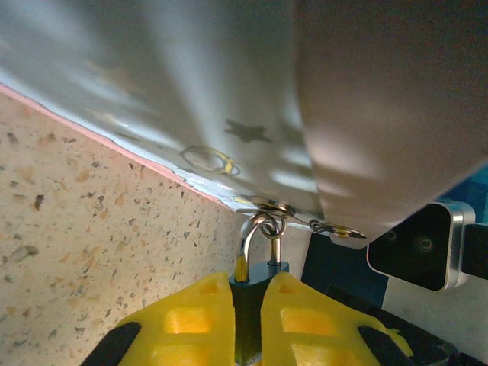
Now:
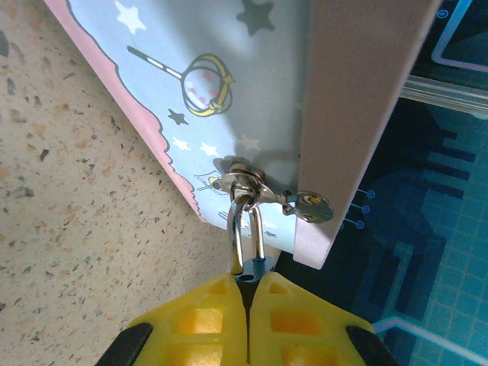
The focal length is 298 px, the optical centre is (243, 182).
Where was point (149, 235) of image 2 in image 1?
[182, 253]
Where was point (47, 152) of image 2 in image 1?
[42, 197]
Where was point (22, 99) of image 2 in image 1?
out of view
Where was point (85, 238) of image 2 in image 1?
[112, 278]
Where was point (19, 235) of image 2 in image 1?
[32, 301]
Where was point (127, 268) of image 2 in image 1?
[165, 294]
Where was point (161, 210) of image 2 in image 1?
[189, 223]
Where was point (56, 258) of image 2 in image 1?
[84, 310]
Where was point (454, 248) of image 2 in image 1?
out of view
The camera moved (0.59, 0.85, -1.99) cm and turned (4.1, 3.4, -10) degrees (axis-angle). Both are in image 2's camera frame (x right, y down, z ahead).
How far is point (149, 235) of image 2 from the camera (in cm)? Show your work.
Match in image 1: (182, 253)
Lens distortion: small
Without the rotation = (182, 253) rotated by (-4.1, -3.4, 10) degrees = (148, 263)
Shift in y = 263 - 235 = 28 px
Pixels from centre = 263 - 182 = 81 px
Depth = (focal length × move down - pixels from centre × move ahead) / shift = (298 × 0.85 - 81 × (-1.99)) / 28 = (253.3 - (-161.19)) / 28 = 414.49 / 28 = 14.8 cm
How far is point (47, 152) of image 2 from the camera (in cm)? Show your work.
Match in image 1: (42, 197)
Lens distortion: small
Without the rotation = (42, 197) rotated by (-4.1, -3.4, 10) degrees = (13, 181)
Shift in x = 13 - 47 = -34 px
Pixels from centre = 13 - 243 = -230 px
Depth = (focal length × move right - pixels from centre × move ahead) / shift = (298 × 0.59 - (-230) × (-1.99)) / (-34) = (175.82 - 457.7) / (-34) = -281.88 / (-34) = 8.3 cm
